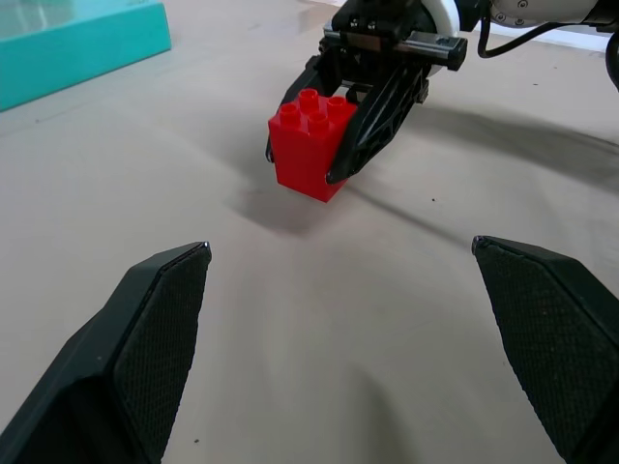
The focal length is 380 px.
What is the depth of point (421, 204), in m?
0.220
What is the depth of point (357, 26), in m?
0.194
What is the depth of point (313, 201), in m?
0.217
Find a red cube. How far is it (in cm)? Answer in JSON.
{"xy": [308, 126], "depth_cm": 17.0}
